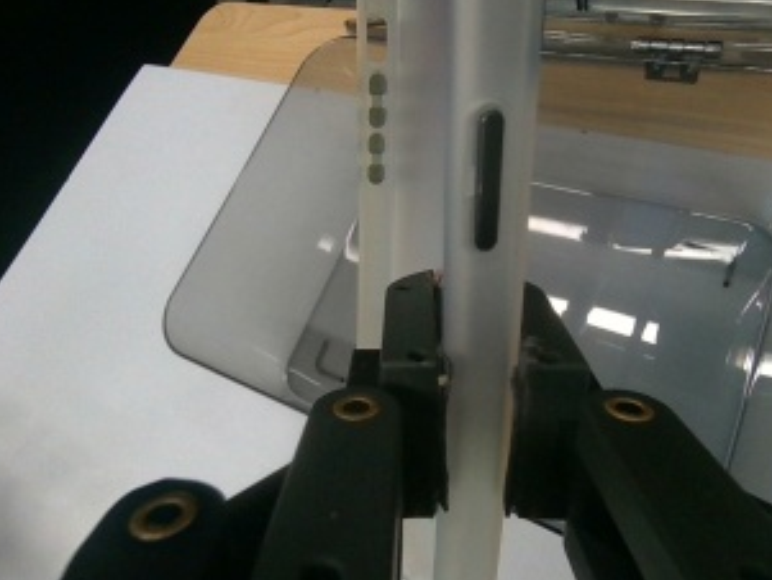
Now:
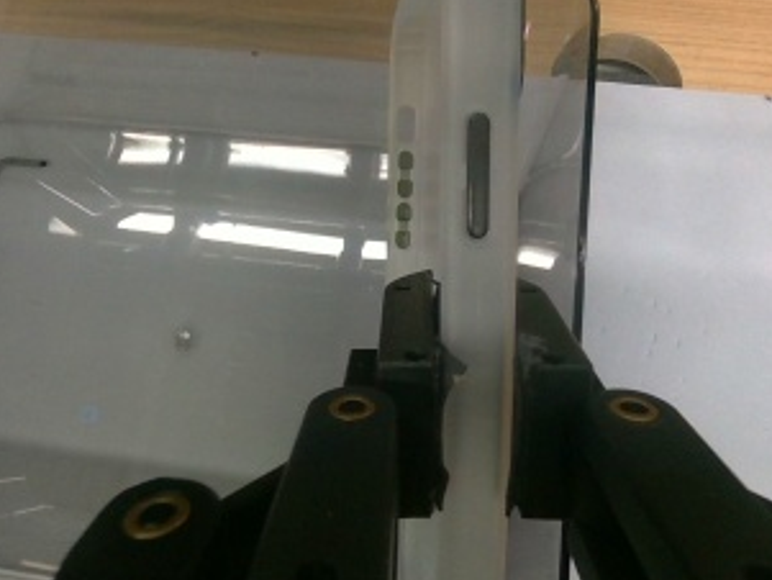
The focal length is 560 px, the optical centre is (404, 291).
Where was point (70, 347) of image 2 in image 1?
hidden
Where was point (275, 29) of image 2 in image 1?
[601, 116]
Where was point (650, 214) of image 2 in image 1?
out of view
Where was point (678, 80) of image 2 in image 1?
out of view
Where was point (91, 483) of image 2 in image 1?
hidden
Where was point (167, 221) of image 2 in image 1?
hidden
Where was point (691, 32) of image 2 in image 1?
out of view
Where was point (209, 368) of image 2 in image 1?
hidden
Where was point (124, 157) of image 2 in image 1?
hidden
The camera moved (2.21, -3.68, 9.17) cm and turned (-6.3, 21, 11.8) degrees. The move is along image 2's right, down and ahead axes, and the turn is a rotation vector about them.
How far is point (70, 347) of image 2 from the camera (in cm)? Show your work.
In image 1: hidden, so can't triangulate
Depth by eye ≈ 20.2 cm
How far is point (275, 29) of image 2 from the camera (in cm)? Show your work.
In image 1: (601, 116)
Lens distortion: small
With the camera's turn undone = (601, 116) rotated by (6.3, -21, -11.8) degrees = (348, 40)
Shift in x = 348 - 275 = 73 px
Pixels from centre = 348 - 404 = -56 px
Depth = (focal length × move right - pixels from centre × move ahead) / shift = (560 × 2.21 - (-56) × 9.17) / 73 = (1237.6 - (-513.52)) / 73 = 1751.12 / 73 = 24.0 cm
